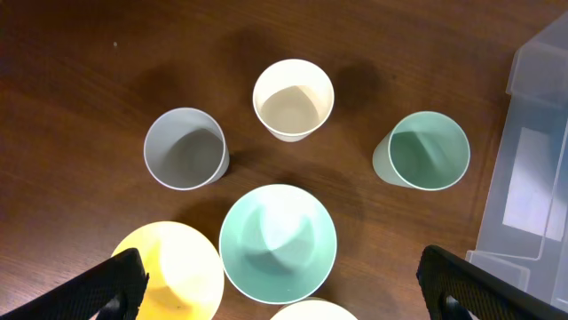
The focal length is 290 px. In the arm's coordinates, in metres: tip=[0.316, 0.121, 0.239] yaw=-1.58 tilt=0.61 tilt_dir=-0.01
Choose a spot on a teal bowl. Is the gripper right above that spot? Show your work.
Teal bowl: pixel (279, 238)
Where the gripper would land: (282, 222)
Gap right in the image: about -0.004 m
Gap up in the image: about -0.019 m
Image right, in the arm's axes = (cos(yaw), sin(yaw)) = (cos(-1.58), sin(-1.58)) = (-0.009, -1.000)
Image up, in the arm's axes = (-sin(yaw), cos(yaw)) = (1.000, -0.009)
Move = gap right * image right + gap up * image up = -0.004 * (-0.009, -1.000) + (-0.019) * (1.000, -0.009) = (-0.019, 0.004) m
Target = tip + move = (0.316, 0.121) + (-0.019, 0.004) = (0.297, 0.125) m
Distance to move = sqrt((-0.019)^2 + 0.004^2) = 0.019 m
Lined up (within 0.02 m)? 0.019 < 0.02, so yes
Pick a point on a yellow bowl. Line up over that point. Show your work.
Yellow bowl: pixel (178, 252)
Where the gripper would land: (282, 222)
Gap right in the image: about -0.121 m
Gap up in the image: about -0.037 m
Image right, in the arm's axes = (cos(yaw), sin(yaw)) = (cos(-1.58), sin(-1.58)) = (-0.009, -1.000)
Image up, in the arm's axes = (-sin(yaw), cos(yaw)) = (1.000, -0.009)
Move = gap right * image right + gap up * image up = -0.121 * (-0.009, -1.000) + (-0.037) * (1.000, -0.009) = (-0.036, 0.121) m
Target = tip + move = (0.316, 0.121) + (-0.036, 0.121) = (0.280, 0.242) m
Distance to move = sqrt((-0.036)^2 + 0.121^2) = 0.126 m
Lined up to begin with (within 0.02 m)? 0.126 >= 0.02, so no
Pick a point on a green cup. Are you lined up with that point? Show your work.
Green cup: pixel (421, 156)
Where the gripper would land: (282, 222)
Gap right in the image: about 0.164 m
Gap up in the image: about 0.080 m
Image right, in the arm's axes = (cos(yaw), sin(yaw)) = (cos(-1.58), sin(-1.58)) = (-0.009, -1.000)
Image up, in the arm's axes = (-sin(yaw), cos(yaw)) = (1.000, -0.009)
Move = gap right * image right + gap up * image up = 0.164 * (-0.009, -1.000) + 0.080 * (1.000, -0.009) = (0.079, -0.165) m
Target = tip + move = (0.316, 0.121) + (0.079, -0.165) = (0.395, -0.044) m
Distance to move = sqrt(0.079^2 + (-0.165)^2) = 0.183 m
Lined up (within 0.02 m)? 0.183 >= 0.02, so no
